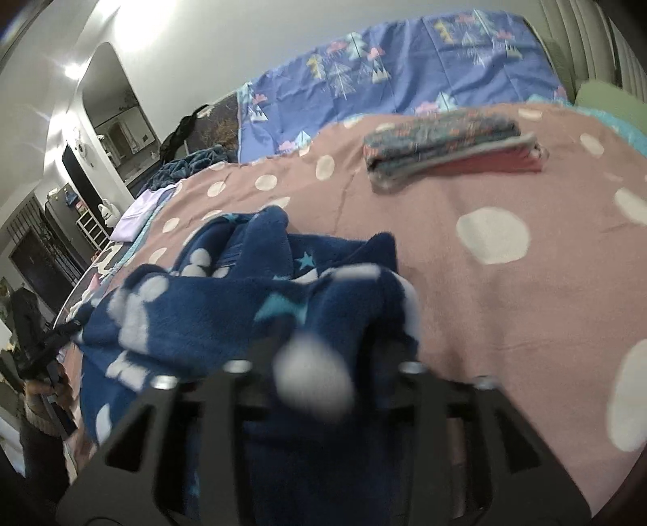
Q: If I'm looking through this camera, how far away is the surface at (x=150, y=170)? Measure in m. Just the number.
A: 2.446
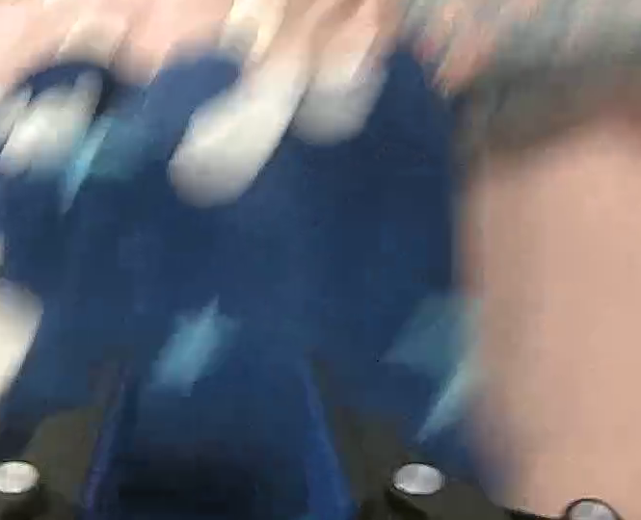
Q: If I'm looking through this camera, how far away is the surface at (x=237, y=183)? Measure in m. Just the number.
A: 0.255
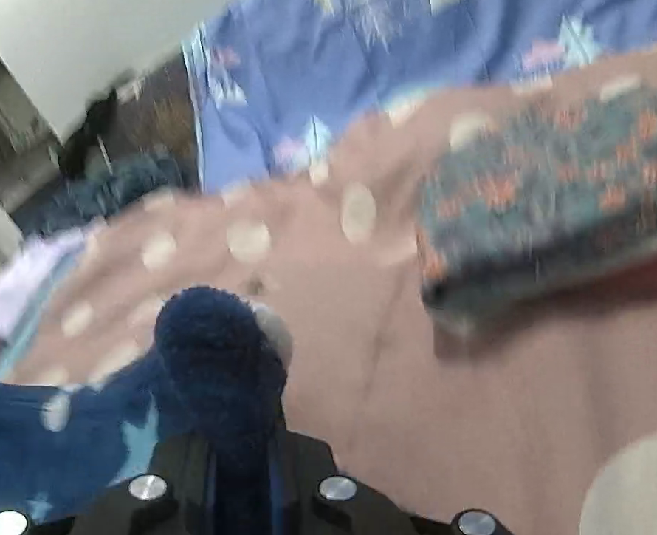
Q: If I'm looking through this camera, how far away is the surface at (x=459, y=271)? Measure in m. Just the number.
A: 0.245
